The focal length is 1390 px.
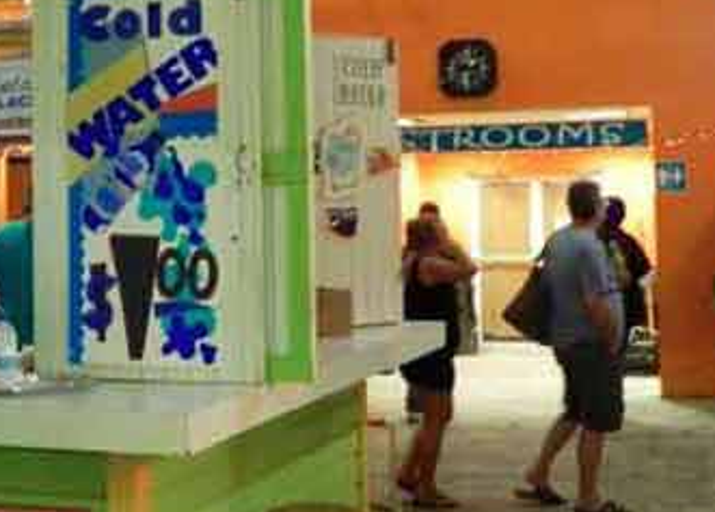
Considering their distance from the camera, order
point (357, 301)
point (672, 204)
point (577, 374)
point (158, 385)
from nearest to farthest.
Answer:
point (158, 385)
point (357, 301)
point (577, 374)
point (672, 204)

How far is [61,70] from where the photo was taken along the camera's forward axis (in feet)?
12.5

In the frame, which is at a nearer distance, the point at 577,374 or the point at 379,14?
the point at 577,374

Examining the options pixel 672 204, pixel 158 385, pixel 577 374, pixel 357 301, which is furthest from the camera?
pixel 672 204

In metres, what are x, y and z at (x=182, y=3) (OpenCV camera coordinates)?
(-0.48, -0.69, 3.73)

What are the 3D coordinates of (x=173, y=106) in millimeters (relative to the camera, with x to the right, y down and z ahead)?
(-499, -406, 3737)

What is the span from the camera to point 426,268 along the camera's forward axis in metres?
7.08

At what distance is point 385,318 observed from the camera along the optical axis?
5.68 m

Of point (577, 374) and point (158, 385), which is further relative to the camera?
point (577, 374)

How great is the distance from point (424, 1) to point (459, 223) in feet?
13.3

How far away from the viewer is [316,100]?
540 centimetres

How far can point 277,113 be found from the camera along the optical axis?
12.2ft

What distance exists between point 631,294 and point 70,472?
8033mm

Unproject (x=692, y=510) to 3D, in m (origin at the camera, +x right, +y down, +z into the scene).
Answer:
(1.61, 1.23, 7.02)

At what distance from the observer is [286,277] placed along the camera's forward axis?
374 centimetres

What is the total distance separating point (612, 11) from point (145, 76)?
8.05 metres

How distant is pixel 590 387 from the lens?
261 inches

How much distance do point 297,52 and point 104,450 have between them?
1188mm

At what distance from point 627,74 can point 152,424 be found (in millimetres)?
8594

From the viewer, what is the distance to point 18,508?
3.70 m

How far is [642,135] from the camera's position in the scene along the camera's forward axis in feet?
41.1

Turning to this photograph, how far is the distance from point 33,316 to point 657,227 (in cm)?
781
